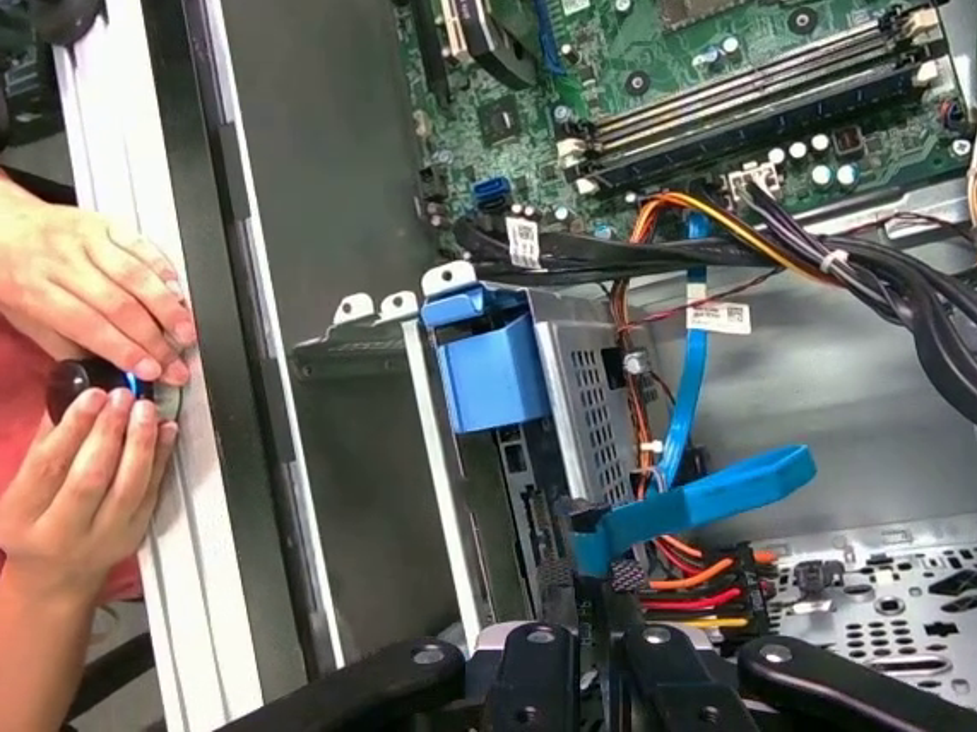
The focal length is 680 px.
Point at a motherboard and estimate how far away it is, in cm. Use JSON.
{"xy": [603, 60], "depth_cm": 32.6}
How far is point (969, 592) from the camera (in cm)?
23.2
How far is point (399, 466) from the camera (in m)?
0.281
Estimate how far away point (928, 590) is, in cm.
24.2
